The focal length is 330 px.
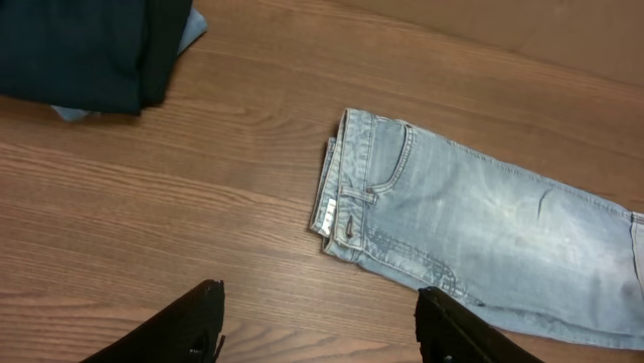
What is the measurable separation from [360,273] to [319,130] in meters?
0.214

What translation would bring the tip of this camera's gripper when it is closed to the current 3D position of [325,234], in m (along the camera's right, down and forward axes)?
(0.004, 0.033, 0.326)

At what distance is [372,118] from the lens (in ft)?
1.526

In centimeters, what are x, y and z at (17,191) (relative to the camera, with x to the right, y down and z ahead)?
(-36.5, 1.0, 38.7)

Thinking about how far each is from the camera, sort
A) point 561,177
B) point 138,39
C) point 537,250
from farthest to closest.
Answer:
point 561,177, point 537,250, point 138,39

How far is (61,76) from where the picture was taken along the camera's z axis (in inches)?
14.32

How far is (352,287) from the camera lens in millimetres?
424

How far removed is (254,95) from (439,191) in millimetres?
304

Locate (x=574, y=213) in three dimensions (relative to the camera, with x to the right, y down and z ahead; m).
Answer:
(0.395, 0.049, 0.510)

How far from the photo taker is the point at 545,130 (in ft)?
1.902

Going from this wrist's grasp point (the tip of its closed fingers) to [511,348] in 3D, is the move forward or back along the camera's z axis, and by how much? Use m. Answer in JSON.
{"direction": "back", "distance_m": 0.036}

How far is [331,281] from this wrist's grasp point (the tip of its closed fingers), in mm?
340

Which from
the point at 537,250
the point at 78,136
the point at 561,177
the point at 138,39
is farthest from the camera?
the point at 561,177

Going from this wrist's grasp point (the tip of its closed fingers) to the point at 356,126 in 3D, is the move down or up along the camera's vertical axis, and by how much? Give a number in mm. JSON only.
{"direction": "up", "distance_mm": 111}

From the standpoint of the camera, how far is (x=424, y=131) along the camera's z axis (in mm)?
483

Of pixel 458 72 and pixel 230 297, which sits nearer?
pixel 230 297

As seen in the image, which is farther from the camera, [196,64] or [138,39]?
[196,64]

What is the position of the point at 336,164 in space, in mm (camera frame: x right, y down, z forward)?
(18, -24, 447)

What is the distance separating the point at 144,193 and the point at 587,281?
25.46 inches

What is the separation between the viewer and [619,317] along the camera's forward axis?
47.6 centimetres

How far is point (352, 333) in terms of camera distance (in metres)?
0.406

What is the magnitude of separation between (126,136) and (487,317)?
0.542 m

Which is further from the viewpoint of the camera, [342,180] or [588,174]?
[588,174]

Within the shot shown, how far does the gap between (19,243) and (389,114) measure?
1.682 ft

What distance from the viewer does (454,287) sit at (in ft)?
1.426

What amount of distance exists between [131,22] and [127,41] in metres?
0.024

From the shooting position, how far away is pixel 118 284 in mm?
375
